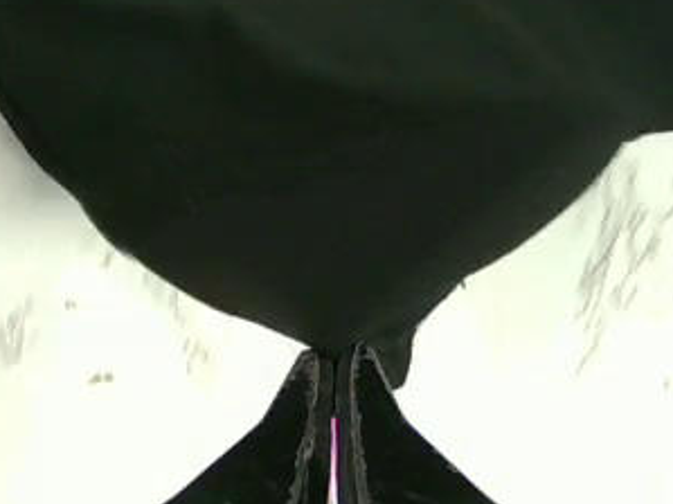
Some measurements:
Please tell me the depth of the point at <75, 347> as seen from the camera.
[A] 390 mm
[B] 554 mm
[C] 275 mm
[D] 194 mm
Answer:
[C]
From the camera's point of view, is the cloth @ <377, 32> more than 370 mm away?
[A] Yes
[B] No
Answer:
[B]
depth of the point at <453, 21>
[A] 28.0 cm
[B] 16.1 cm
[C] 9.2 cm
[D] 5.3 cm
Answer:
[A]
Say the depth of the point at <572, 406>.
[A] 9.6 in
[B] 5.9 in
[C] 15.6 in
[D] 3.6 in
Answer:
[C]
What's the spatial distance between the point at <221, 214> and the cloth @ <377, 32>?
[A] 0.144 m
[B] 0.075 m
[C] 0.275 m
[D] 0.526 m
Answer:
[B]
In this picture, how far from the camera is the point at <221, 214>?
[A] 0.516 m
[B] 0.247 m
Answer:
[B]
